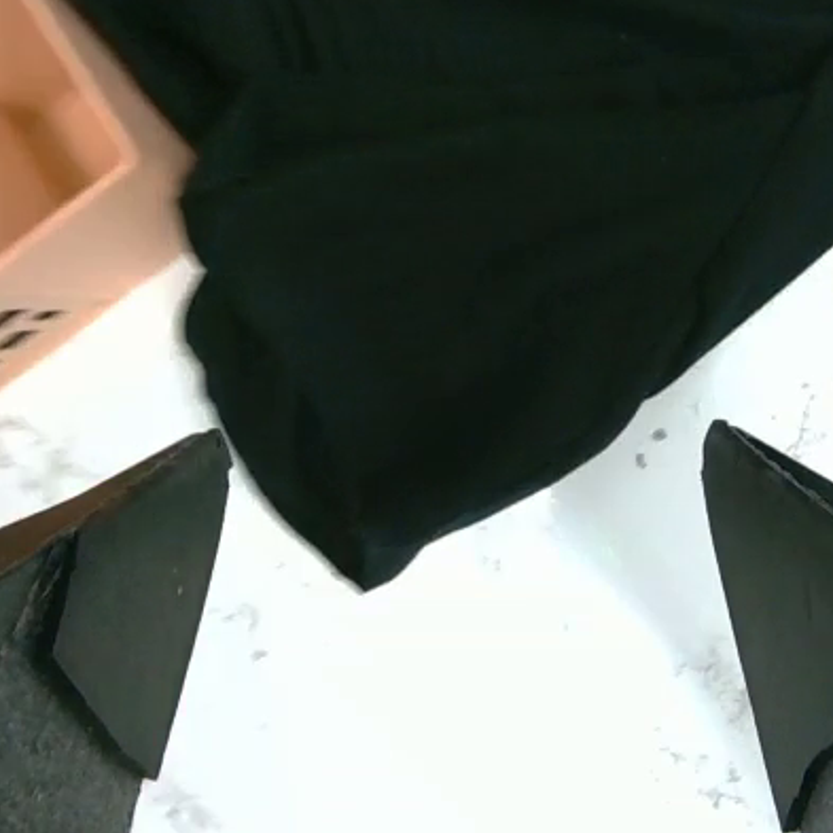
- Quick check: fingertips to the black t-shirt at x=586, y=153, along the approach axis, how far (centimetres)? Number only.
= 16.2
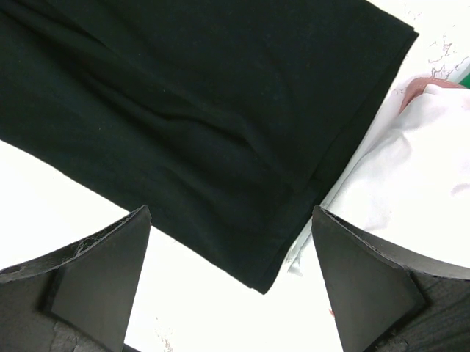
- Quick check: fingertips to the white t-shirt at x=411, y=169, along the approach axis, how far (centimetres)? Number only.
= 4.5
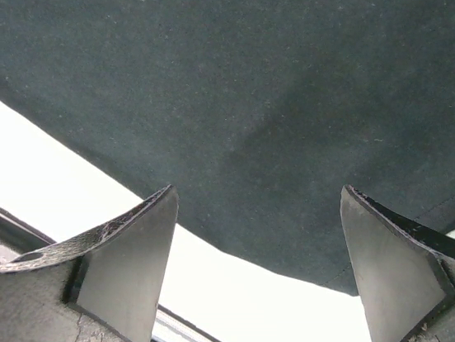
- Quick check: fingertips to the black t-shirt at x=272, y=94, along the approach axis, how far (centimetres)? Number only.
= 4.3
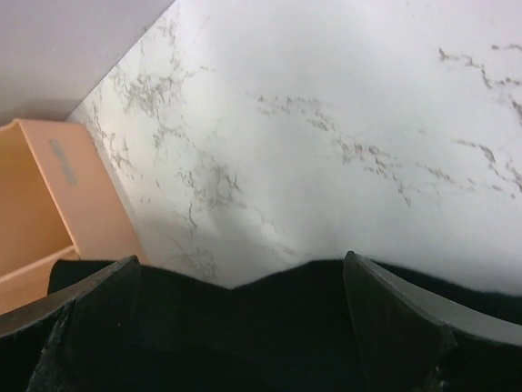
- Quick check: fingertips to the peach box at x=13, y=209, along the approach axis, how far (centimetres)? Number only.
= 6.6
